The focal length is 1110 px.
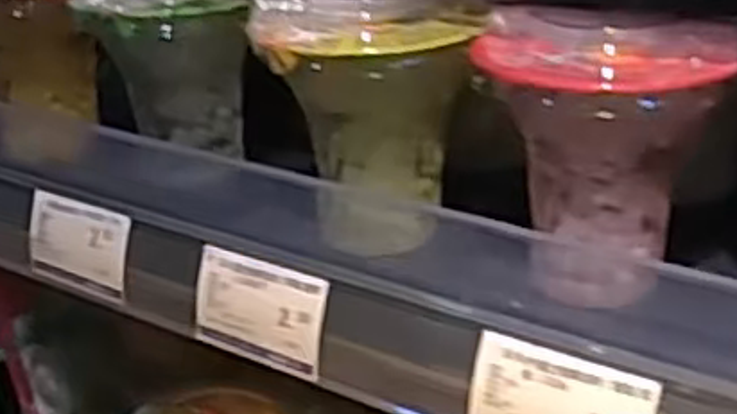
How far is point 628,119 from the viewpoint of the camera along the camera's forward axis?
1.191 feet

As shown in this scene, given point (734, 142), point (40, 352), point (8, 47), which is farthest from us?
point (40, 352)

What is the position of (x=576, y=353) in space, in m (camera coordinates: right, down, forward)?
(0.069, 0.049, 0.364)

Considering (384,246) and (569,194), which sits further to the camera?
(384,246)

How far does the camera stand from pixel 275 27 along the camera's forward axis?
0.406 m

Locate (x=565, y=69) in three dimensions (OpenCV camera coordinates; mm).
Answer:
(64, -44, 363)

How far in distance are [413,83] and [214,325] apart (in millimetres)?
132

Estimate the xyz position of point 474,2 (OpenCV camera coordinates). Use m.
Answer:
(0.040, -0.076, 0.420)

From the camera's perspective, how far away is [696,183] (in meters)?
0.476

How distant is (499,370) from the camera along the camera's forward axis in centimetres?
38.1

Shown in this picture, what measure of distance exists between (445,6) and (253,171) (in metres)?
0.124

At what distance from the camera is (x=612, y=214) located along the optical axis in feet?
1.231

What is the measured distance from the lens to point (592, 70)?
1.187 feet

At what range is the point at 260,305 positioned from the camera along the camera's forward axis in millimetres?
449

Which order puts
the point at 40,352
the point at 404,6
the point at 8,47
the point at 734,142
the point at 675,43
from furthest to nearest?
the point at 40,352 > the point at 8,47 > the point at 734,142 > the point at 404,6 > the point at 675,43

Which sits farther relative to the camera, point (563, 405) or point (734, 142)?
point (734, 142)

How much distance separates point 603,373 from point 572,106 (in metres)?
0.088

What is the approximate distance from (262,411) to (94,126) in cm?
16.9

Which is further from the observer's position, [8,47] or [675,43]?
[8,47]

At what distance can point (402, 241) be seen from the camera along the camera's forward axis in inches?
17.37

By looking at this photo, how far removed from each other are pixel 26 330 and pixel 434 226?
372 millimetres

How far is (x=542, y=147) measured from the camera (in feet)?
1.238

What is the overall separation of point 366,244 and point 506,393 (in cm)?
9.4
